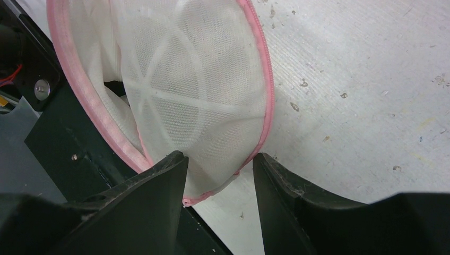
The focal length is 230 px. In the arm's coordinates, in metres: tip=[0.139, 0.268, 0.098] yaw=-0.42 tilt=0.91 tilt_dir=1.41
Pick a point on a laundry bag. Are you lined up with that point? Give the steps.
Laundry bag: pixel (182, 48)
Where the gripper would land, going straight down: (218, 155)
Offset right in the picture: about -0.009 m
Offset up in the picture: about 0.060 m
Picture right, in the arm's axes = (cos(yaw), sin(yaw)) = (cos(-0.42), sin(-0.42)) = (0.913, -0.408)
Picture up, in the arm's axes = (-sin(yaw), cos(yaw)) = (0.408, 0.913)
Move = offset right * picture right + offset up * picture up = -0.009 * (0.913, -0.408) + 0.060 * (0.408, 0.913) = (0.016, 0.058) m
New position = tip + move = (0.139, 0.268) + (0.016, 0.058) = (0.155, 0.326) m
Length of the move = sqrt(0.016^2 + 0.058^2) = 0.060 m
Lined up (within 0.02 m)? 0.060 >= 0.02, so no
